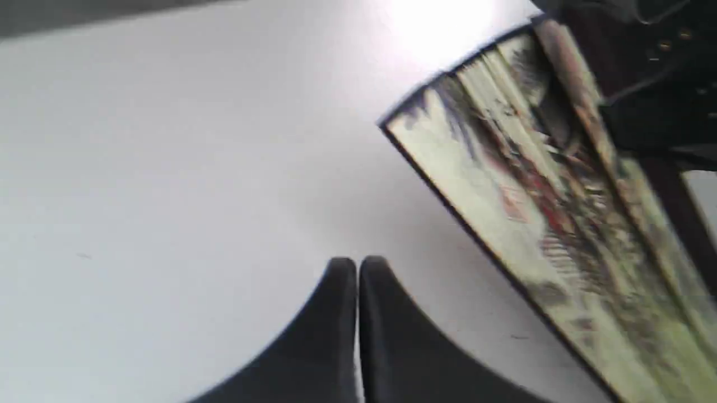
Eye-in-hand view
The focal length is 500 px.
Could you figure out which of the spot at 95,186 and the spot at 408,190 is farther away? the spot at 408,190
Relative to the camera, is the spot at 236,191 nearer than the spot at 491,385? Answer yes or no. no
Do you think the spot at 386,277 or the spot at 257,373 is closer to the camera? the spot at 257,373
